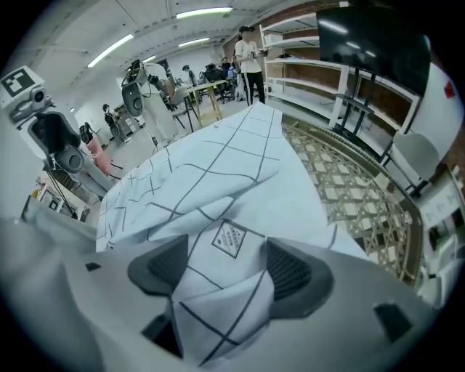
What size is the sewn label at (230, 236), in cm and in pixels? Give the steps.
Real size ≈ 3.3 cm
Endpoints: (223, 251), (235, 227)
Size in pixels = √((235 − 223)² + (251 − 227)²) = 27 px
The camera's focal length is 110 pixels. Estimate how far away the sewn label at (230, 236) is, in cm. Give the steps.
Depth = focal length × real size / size in pixels = 110 × 3.3 / 27 = 13.4 cm
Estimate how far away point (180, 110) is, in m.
1.562
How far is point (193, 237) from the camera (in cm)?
13.5
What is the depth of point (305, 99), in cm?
183.1
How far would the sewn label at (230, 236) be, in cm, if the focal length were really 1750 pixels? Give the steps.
Depth = focal length × real size / size in pixels = 1750 × 3.3 / 27 = 213.9 cm
